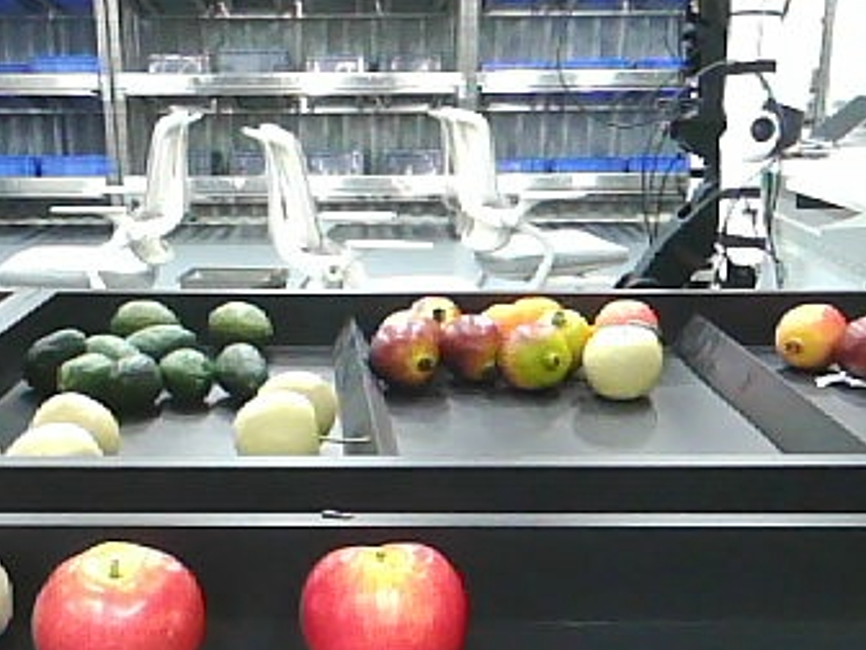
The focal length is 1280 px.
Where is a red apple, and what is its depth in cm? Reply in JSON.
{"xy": [122, 604], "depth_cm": 71.4}
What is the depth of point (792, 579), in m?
0.846
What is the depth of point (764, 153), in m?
2.215
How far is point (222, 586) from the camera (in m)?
0.852
